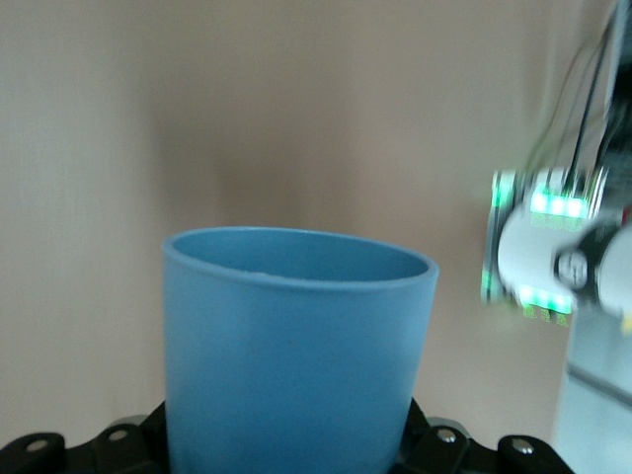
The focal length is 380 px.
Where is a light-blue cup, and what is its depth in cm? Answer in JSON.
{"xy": [294, 328], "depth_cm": 8.4}
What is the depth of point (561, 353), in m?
0.72
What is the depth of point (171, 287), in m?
0.10
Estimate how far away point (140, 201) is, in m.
0.36
